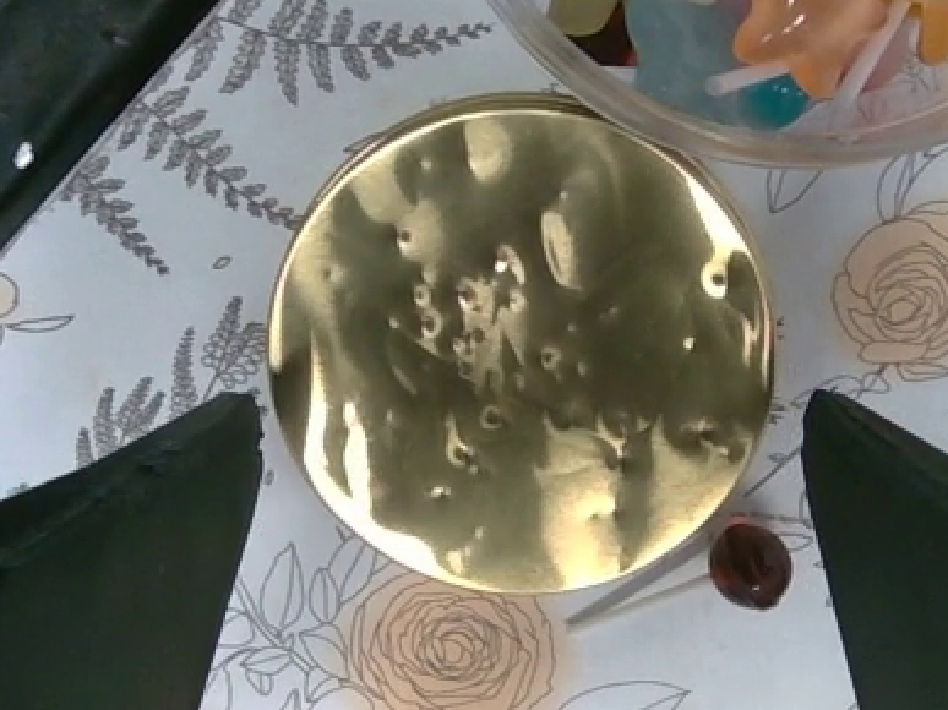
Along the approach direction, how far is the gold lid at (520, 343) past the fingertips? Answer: approx. 8 mm
